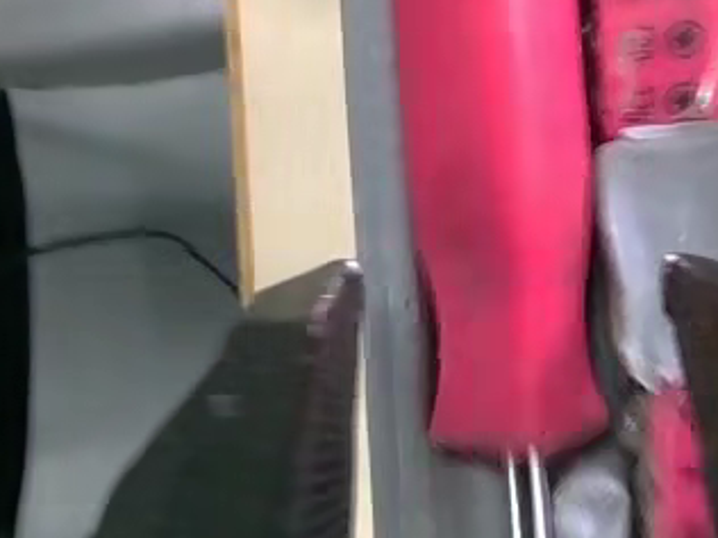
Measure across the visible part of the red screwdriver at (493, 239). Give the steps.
Actual size ≈ 2.3 cm
Endpoints: (417, 246), (589, 231)
Apparent size = √((589 - 417)² + (246 - 231)²) = 173 px
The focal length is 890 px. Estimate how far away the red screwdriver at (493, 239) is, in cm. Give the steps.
Depth = focal length · actual size / apparent size = 890 · 2.3 / 173 = 11.8 cm
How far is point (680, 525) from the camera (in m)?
0.115
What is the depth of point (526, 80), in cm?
11.3
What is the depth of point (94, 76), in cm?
29.2
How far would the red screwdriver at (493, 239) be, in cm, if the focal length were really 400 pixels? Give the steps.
Depth = focal length · actual size / apparent size = 400 · 2.3 / 173 = 5.3 cm
